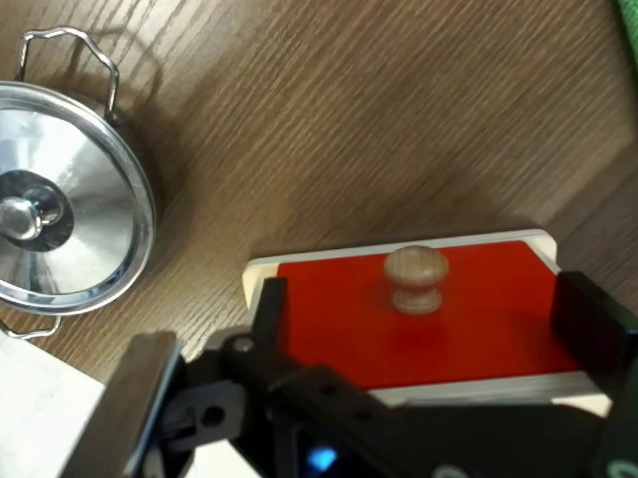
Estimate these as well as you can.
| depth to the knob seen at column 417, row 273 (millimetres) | 175 |
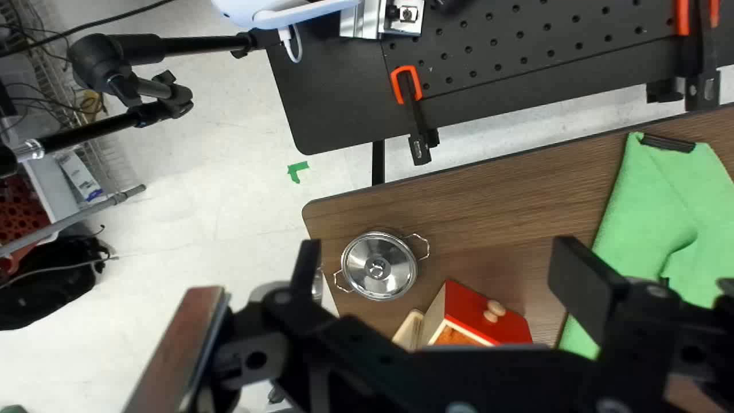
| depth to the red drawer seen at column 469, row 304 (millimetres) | 536 |
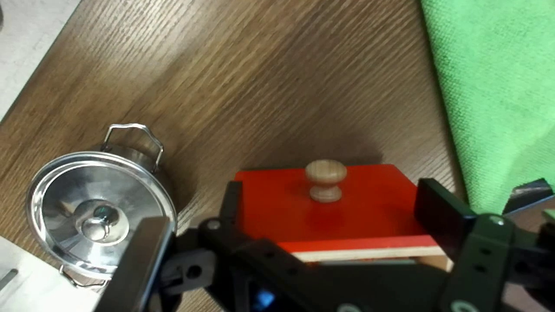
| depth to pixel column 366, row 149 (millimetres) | 235 |
